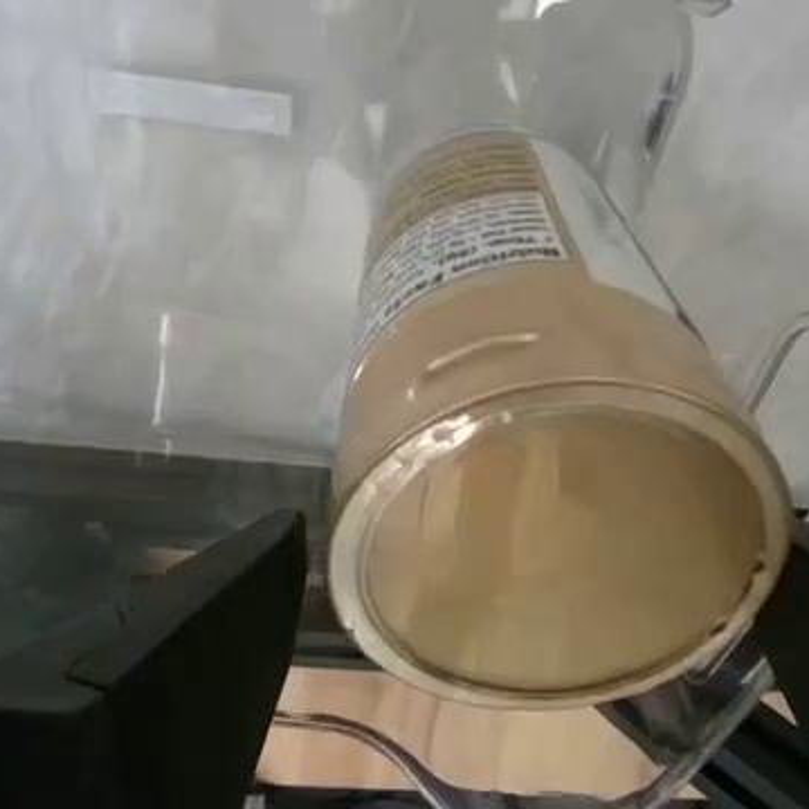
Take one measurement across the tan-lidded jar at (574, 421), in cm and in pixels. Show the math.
Real size ≈ 8.7 cm
Endpoints: (530, 707), (608, 203)
Size in pixels = √((608 - 530)² + (707 - 203)²) = 510 px
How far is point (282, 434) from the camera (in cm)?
22.1
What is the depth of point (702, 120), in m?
0.178
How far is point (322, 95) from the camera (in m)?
0.168
